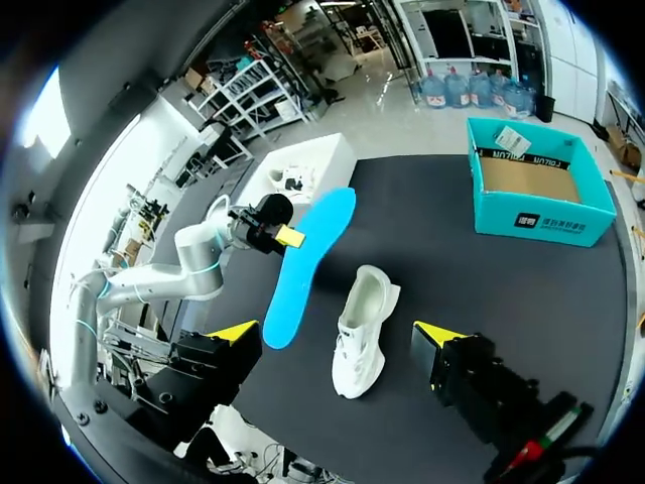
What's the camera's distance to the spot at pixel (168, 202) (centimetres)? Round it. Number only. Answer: 290
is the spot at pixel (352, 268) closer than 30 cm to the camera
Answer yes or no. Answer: No
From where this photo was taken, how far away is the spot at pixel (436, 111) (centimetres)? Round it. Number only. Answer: 188
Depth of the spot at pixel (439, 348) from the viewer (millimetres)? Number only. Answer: 74
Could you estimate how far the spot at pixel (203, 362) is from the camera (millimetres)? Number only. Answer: 60
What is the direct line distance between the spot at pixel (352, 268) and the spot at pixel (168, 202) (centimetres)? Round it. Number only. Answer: 399
